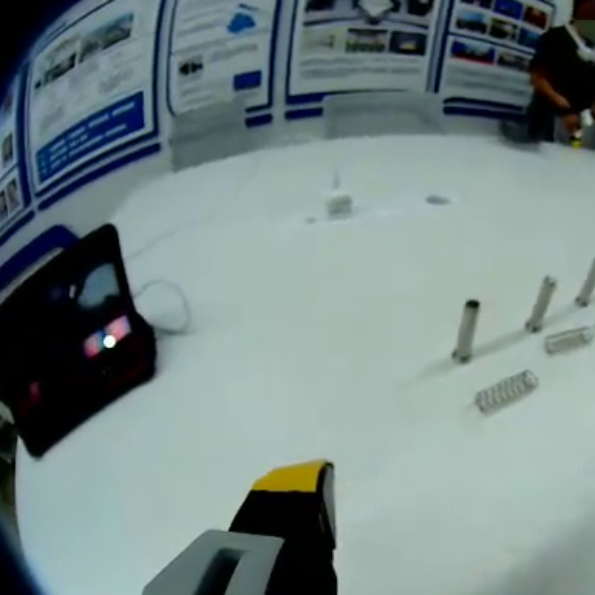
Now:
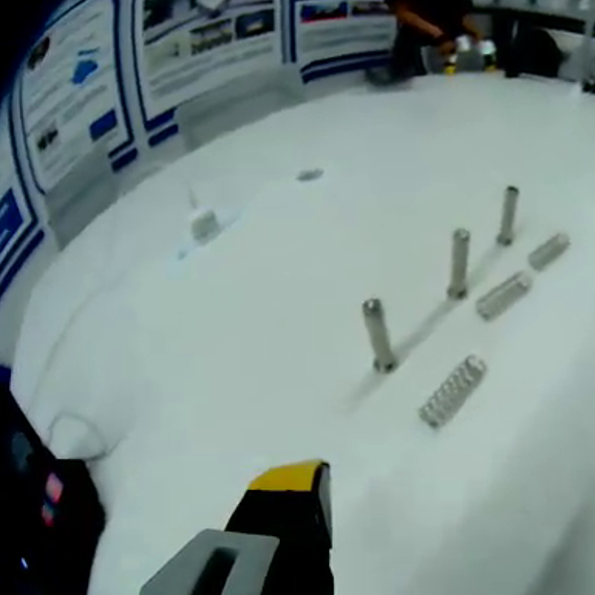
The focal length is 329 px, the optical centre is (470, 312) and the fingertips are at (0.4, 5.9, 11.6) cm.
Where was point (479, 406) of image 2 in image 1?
[522, 410]
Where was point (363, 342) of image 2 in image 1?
[452, 331]
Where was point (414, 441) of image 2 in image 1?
[464, 421]
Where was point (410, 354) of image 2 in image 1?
[480, 358]
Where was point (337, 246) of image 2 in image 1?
[448, 261]
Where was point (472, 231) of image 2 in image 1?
[559, 280]
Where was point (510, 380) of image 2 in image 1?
[552, 401]
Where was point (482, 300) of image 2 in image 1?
[551, 337]
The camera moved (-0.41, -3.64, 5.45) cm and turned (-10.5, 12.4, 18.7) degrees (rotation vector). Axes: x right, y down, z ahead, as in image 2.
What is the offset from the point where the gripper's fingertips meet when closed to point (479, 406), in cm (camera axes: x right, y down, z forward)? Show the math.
Match in image 1: (522, 410)
Lens distortion: small
Corrected for the turn = (522, 410) rotated by (10.5, -12.4, -18.7) degrees = (469, 337)
Parallax in y = 337 − 406 = -69 px
Pixels from centre = 337 − 312 = 25 px
Depth = (focal length × move down − pixels from centre × move ahead) / parallax = (329 × (-3.64) − 25 × 5.45) / (-69) = (-1197.56 − 136.25) / (-69) = -1333.81 / (-69) = 19.3 cm
Right of the camera ≈ 0.5 cm
Down from the camera ≈ 5.7 cm
From the fingertips = (right, down, depth) − fingertips = (0.5, 5.7, 19.3) − (0.4, 5.9, 11.6) = (0.1, -0.2, 7.7) cm
Between the fingers? no
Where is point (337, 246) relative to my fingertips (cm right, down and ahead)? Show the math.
Match in image 1: (448, 261)
Lens distortion: too large to triangulate
Estimated depth ≈ 29.2 cm
Right of the camera ≈ -12.7 cm
Down from the camera ≈ -6.3 cm
From the fingertips = (right, down, depth) − fingertips = (-12.7, -6.3, 29.2) − (0.4, 5.9, 11.6) = (-13.1, -12.2, 17.6) cm
Between the fingers? no
